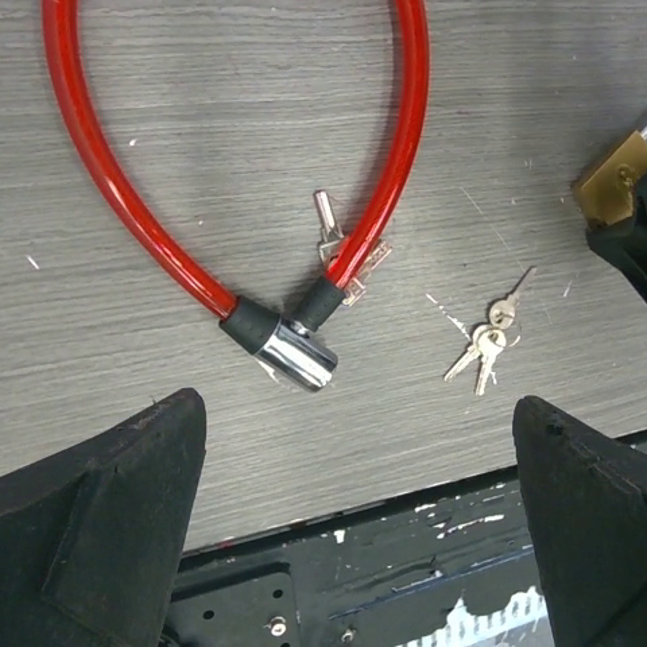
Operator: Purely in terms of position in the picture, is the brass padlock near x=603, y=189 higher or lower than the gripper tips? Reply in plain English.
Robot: In the picture, the brass padlock near x=603, y=189 appears higher than the gripper tips.
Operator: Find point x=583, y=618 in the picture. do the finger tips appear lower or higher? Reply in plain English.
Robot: In the picture, the finger tips appear higher than point x=583, y=618.
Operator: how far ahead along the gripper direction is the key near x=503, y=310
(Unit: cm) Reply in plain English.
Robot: About 15.1 centimeters, forward only.
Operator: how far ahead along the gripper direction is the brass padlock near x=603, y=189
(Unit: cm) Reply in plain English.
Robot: About 19.7 centimeters, forward only.
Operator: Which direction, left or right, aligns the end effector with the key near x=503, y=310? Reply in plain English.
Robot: Pretty sure it's right.
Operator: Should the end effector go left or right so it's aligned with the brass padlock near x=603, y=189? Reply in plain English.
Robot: Right, as far as I can tell.
